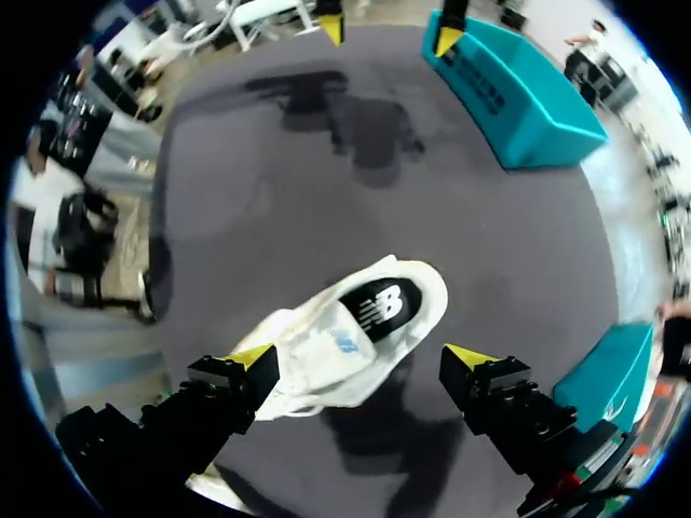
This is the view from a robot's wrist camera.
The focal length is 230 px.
The range offset of the spot at (x=168, y=242) beyond the spot at (x=302, y=455) is 4 cm.
The offset in depth of the spot at (x=393, y=138) relative to the spot at (x=379, y=396) is 5 cm.
The camera sees the spot at (x=425, y=343) at a depth of 27 cm.
The camera sees the spot at (x=374, y=116) at a depth of 32 cm.
Along the camera's viewing axis, the spot at (x=346, y=159) is 30 cm out.
